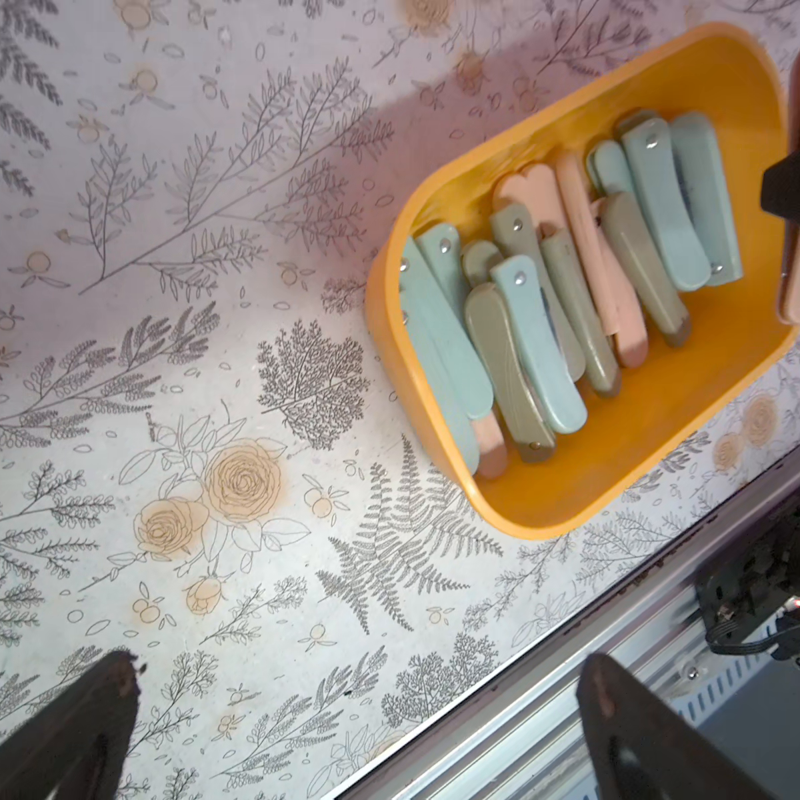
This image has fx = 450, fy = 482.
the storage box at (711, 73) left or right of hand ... Right
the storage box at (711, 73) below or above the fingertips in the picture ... Above
